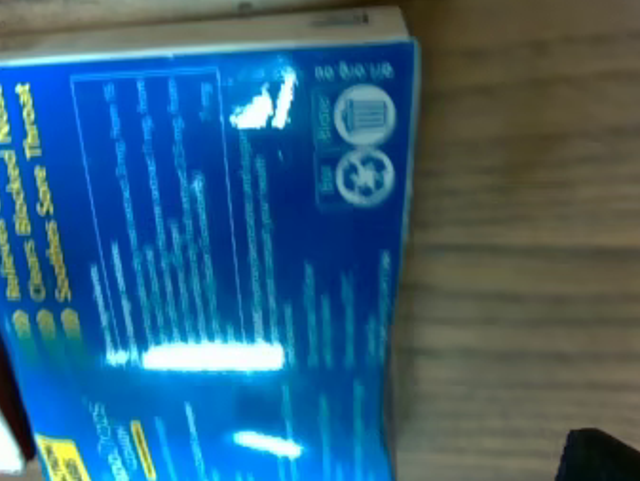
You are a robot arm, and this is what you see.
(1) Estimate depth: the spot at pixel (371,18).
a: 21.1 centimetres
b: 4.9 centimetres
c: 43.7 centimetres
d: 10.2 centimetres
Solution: d
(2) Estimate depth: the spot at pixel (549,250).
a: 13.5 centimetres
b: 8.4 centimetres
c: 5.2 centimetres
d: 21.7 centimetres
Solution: a
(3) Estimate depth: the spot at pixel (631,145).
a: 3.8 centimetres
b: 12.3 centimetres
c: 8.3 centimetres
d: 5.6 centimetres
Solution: b
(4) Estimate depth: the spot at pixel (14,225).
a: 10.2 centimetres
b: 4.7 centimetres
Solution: a
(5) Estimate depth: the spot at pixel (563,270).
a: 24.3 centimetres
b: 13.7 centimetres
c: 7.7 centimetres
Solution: b
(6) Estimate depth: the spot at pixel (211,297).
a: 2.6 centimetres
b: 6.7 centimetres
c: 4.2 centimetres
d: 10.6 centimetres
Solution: d
